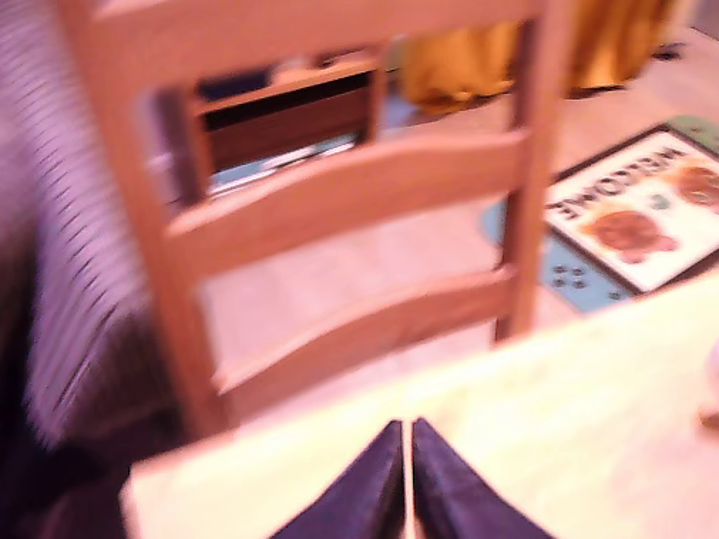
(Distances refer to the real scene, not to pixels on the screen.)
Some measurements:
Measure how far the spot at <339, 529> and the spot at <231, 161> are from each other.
about 123 cm
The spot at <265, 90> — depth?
about 121 cm
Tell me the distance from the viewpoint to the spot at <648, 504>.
about 29 cm
